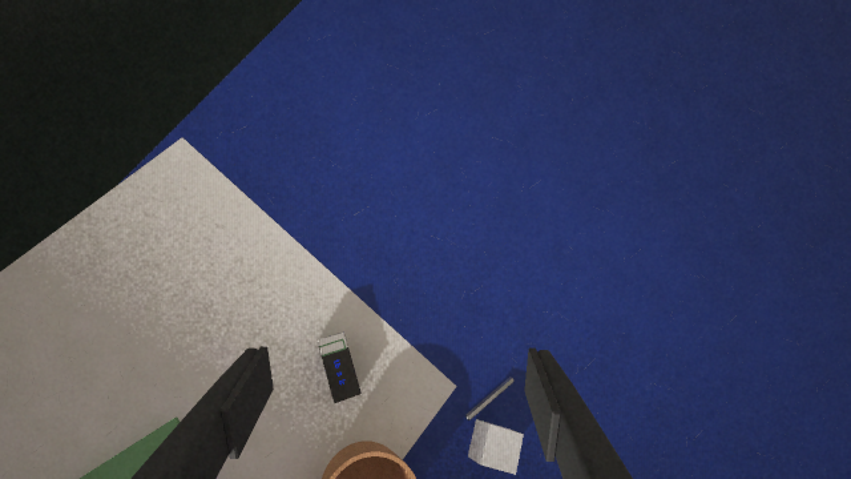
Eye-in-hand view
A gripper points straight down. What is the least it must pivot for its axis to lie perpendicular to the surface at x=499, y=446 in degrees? About 0 degrees.
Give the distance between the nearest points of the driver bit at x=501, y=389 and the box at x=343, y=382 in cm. About 11.8 centimeters.
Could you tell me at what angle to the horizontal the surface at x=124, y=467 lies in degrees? About 0 degrees.
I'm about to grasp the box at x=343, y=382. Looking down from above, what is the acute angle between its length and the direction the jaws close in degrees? About 71 degrees.
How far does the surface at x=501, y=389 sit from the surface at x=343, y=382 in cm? About 17.7 centimeters.
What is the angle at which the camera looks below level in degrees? About 69 degrees.
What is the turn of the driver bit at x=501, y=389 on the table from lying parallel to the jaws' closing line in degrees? About 36 degrees.
